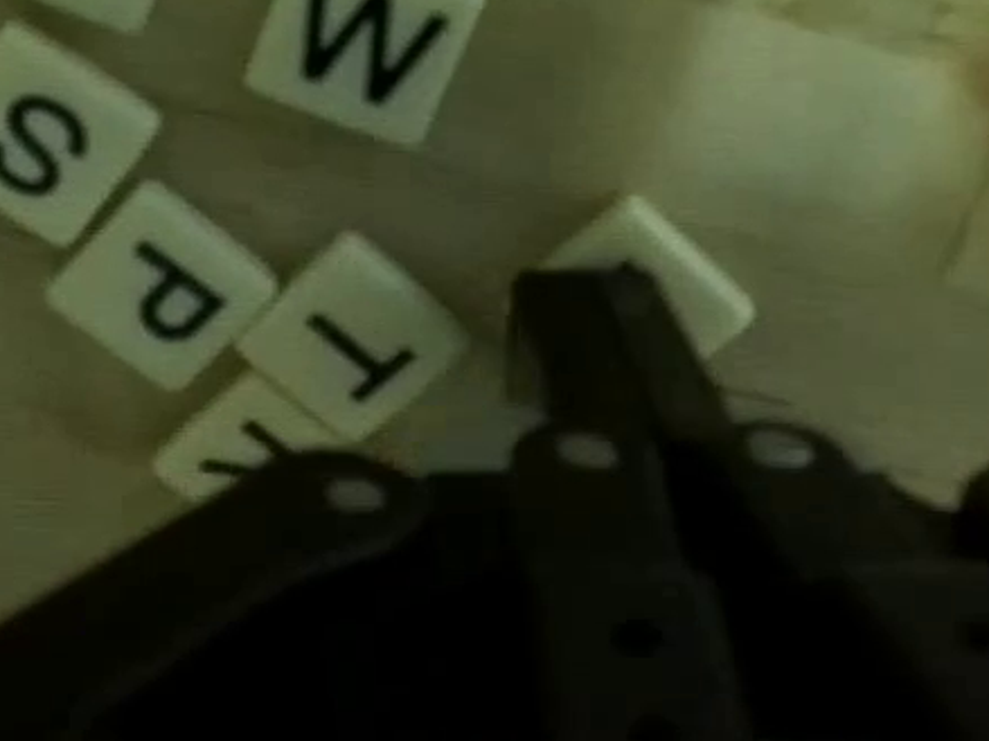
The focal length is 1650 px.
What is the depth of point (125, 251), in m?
0.174
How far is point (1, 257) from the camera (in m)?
0.181
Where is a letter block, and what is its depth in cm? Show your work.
Pixel: (161, 289)
Edges: (96, 234), (231, 343)
Size in the image = √((231 − 96)² + (343 − 234)²) = 174 px
True size ≈ 1.9 cm
Depth = focal length × true size ÷ size in the image = 1650 × 1.9 ÷ 174 = 18.0 cm
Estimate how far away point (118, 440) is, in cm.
19.1
